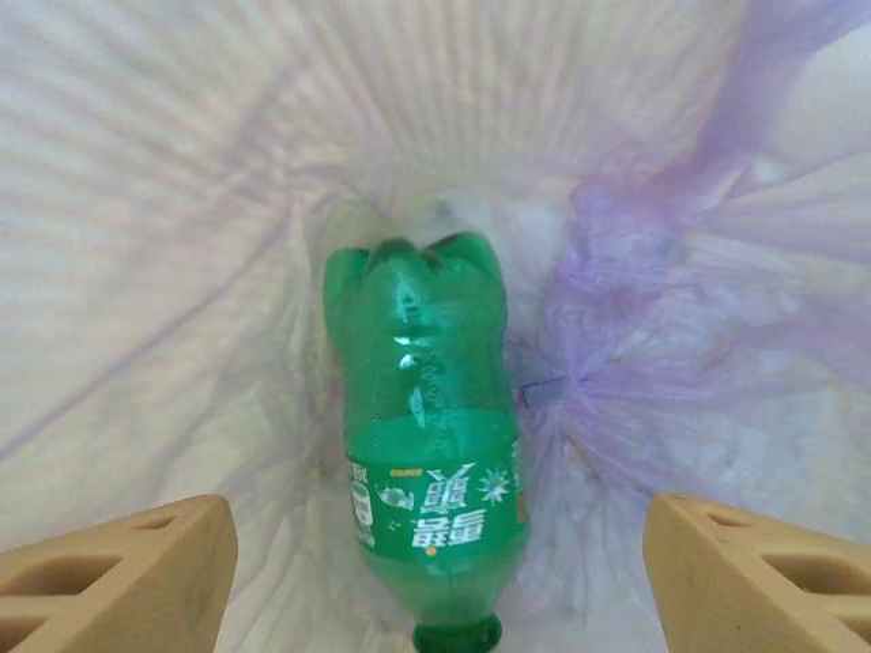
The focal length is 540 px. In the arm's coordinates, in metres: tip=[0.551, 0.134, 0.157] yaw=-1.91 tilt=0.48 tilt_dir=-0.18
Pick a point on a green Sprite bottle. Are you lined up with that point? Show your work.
Green Sprite bottle: pixel (422, 436)
Where the gripper would land: (457, 446)
Gap right in the picture ≈ -0.011 m
Gap up in the picture ≈ 0.004 m
Picture right, in the arm's axes = (cos(yaw), sin(yaw)) = (cos(-1.91), sin(-1.91)) = (-0.333, -0.943)
Picture up, in the arm's axes = (-sin(yaw), cos(yaw)) = (0.943, -0.333)
Move = gap right × picture right + gap up × picture up = -0.011 × (-0.333, -0.943) + 0.004 × (0.943, -0.333) = (0.007, 0.009) m
Goal = tip + move = (0.551, 0.134) + (0.007, 0.009) = (0.558, 0.143) m
Length of the move = √(0.007² + 0.009²) = 0.011 m
Lined up (within 0.02 m)? 0.011 < 0.02, so yes
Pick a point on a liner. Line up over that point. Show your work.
Liner: pixel (204, 204)
Where the gripper would land: (457, 446)
Gap right in the picture ≈ -0.051 m
Gap up in the picture ≈ 0.060 m
Picture right, in the arm's axes = (cos(yaw), sin(yaw)) = (cos(-1.91), sin(-1.91)) = (-0.333, -0.943)
Picture up, in the arm's axes = (-sin(yaw), cos(yaw)) = (0.943, -0.333)
Move = gap right × picture right + gap up × picture up = -0.051 × (-0.333, -0.943) + 0.060 × (0.943, -0.333) = (0.074, 0.028) m
Goal = tip + move = (0.551, 0.134) + (0.074, 0.028) = (0.625, 0.162) m
Length of the move = √(0.074² + 0.028²) = 0.079 m
Lined up already (within 0.02 m)? 0.079 ≥ 0.02, so no
